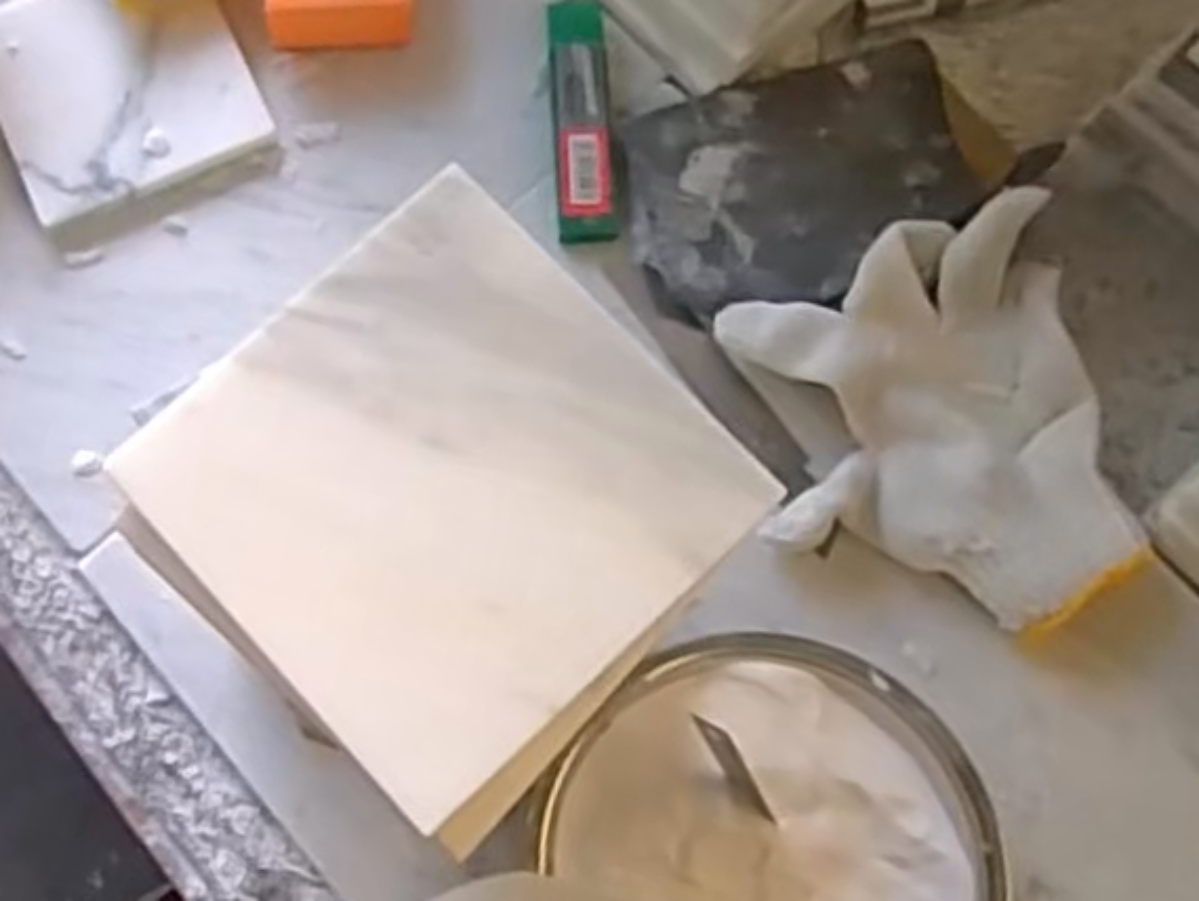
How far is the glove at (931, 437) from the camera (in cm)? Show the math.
Endpoints: (899, 220), (1015, 631)
Physical size ~ 15.4 cm
Size in the image = sqrt((1015 - 899)**2 + (631 - 220)**2) = 427 px
Focal length ~ 1360 px
Distance from the camera = focal length * physical size / size in the image = 1360 * 15.4 / 427 = 49.0 cm
